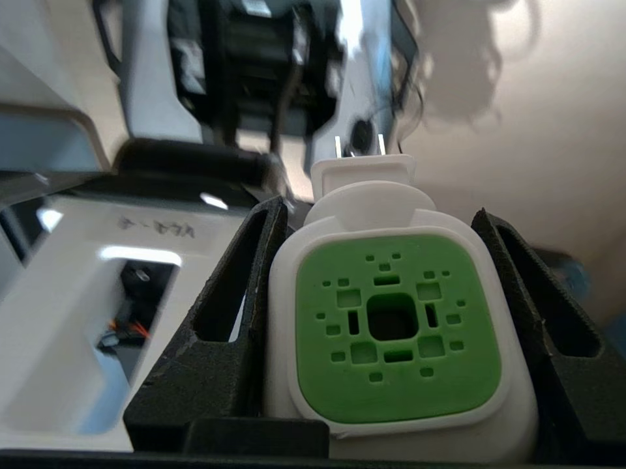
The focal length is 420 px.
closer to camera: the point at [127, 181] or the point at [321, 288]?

The point at [321, 288]

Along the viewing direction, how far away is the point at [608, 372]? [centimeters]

7.4 cm

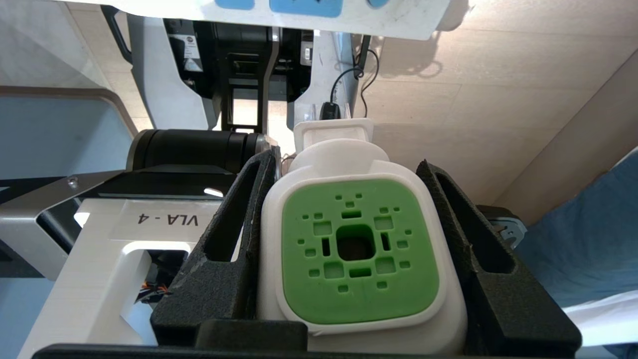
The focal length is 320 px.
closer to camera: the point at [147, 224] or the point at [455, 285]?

The point at [455, 285]

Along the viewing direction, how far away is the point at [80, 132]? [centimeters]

95.6 cm

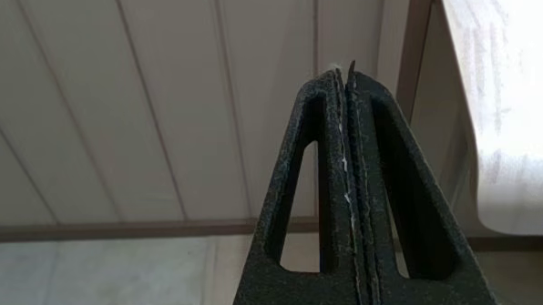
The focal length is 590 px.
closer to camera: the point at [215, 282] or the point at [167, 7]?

The point at [167, 7]

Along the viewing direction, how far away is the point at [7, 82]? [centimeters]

80.7 cm

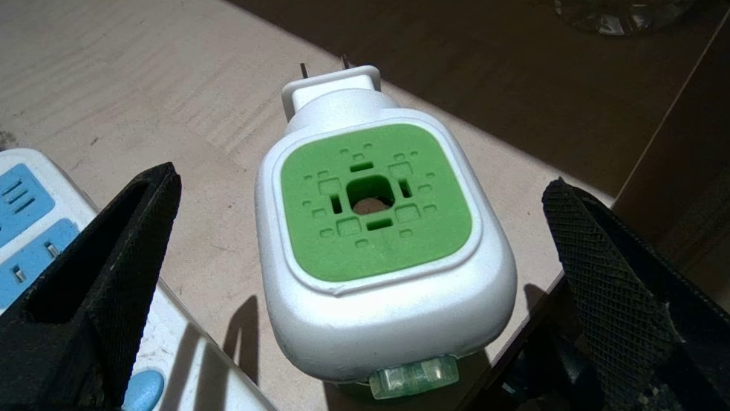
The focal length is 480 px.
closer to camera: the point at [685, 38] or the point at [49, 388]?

The point at [49, 388]

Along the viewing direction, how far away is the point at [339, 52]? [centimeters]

26.3 cm

